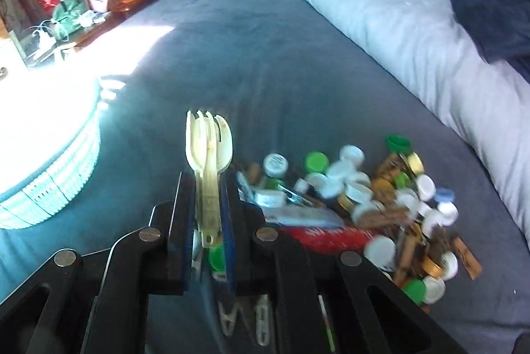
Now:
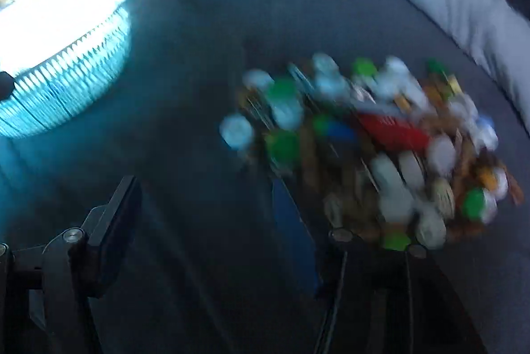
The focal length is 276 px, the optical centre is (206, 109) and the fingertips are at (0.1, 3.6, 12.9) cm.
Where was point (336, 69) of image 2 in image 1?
[284, 169]
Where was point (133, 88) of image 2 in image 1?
[102, 187]
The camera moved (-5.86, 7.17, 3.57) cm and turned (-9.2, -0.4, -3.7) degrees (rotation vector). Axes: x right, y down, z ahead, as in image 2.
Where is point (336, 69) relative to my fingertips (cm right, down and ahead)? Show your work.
Same point in image 1: (284, 169)
Lens distortion: too large to triangulate
Depth ≈ 30.9 cm
Right of the camera ≈ 16.0 cm
Down from the camera ≈ -4.9 cm
From the fingertips = (right, down, depth) - fingertips = (16.0, -4.9, 30.9) - (0.1, 3.6, 12.9) = (15.9, -8.5, 18.0) cm
Between the fingers? no
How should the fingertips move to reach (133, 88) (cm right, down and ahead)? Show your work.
Same point in image 1: (102, 187)
Lens distortion: too large to triangulate
Depth ≈ 34.6 cm
Right of the camera ≈ -9.4 cm
Down from the camera ≈ -2.7 cm
From the fingertips = (right, down, depth) - fingertips = (-9.4, -2.7, 34.6) - (0.1, 3.6, 12.9) = (-9.5, -6.3, 21.7) cm
Between the fingers? no
